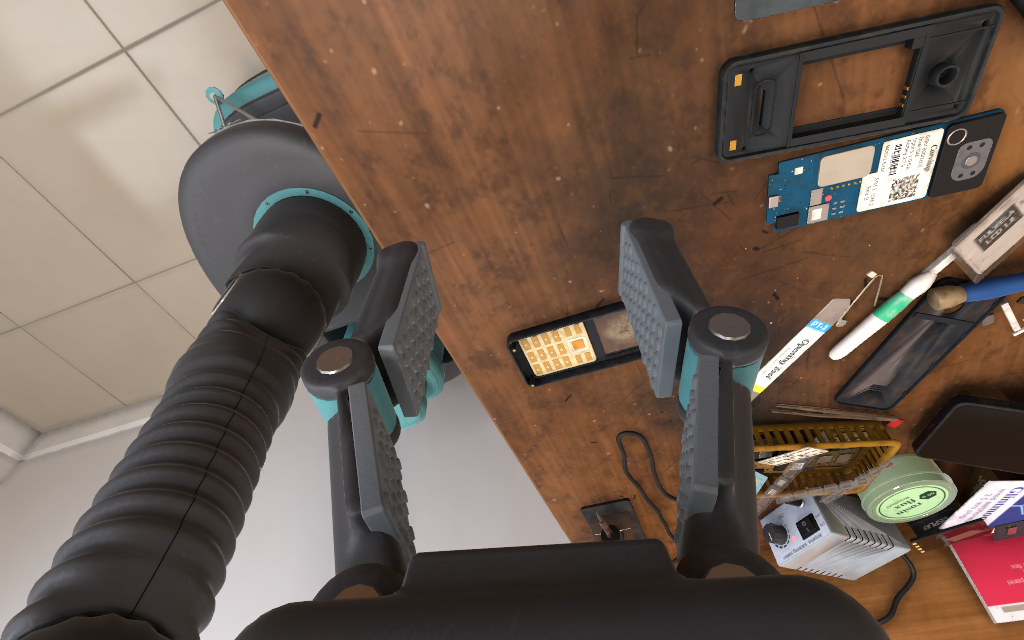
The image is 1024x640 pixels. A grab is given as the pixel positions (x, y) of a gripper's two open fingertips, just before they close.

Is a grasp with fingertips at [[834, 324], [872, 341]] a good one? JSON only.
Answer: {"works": true}

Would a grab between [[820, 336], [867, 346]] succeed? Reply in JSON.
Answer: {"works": true}

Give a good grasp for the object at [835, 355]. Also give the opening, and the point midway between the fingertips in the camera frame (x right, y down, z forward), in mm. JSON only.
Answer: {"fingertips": [[868, 297], [902, 313]], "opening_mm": 32, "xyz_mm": [249, -10, 331]}

